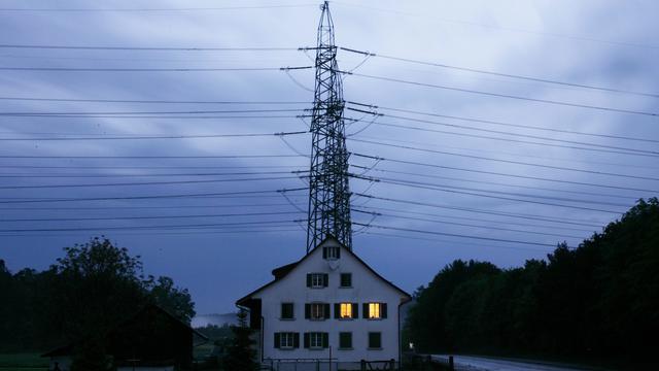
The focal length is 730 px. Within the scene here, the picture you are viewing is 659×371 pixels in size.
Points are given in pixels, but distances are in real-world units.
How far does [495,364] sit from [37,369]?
4726 cm

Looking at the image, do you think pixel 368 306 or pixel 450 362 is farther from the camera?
pixel 368 306

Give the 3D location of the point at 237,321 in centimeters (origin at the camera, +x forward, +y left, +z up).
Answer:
(4572, 576, -846)

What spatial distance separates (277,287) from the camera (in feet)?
237

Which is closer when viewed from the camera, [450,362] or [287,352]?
[450,362]

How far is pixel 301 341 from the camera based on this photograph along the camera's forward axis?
2798 inches

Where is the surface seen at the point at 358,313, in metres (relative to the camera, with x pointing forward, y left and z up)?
(72.12, -2.89, -12.63)

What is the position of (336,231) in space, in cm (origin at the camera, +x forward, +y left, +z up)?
(6888, -63, -431)

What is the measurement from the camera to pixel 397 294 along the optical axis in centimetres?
7312

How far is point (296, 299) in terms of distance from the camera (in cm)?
7219

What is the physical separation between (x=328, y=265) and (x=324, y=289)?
2437 millimetres

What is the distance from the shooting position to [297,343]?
7100cm

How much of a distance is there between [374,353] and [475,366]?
380 inches

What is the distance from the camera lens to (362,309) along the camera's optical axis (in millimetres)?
72250

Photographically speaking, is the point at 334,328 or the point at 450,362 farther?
the point at 334,328

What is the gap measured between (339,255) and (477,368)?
56.7 feet

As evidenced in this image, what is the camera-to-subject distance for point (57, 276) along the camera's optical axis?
5431 centimetres

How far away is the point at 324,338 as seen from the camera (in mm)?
71250

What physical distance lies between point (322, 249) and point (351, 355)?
34.5 feet

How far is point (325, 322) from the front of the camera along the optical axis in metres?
71.8

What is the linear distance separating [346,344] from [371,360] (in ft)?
9.17
